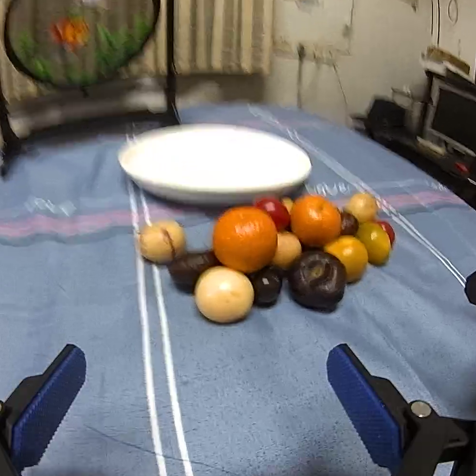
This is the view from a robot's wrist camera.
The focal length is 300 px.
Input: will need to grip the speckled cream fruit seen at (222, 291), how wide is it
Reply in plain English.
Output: About 4.0cm.
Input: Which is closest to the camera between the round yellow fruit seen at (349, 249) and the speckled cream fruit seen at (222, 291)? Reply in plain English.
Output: Looks like the speckled cream fruit.
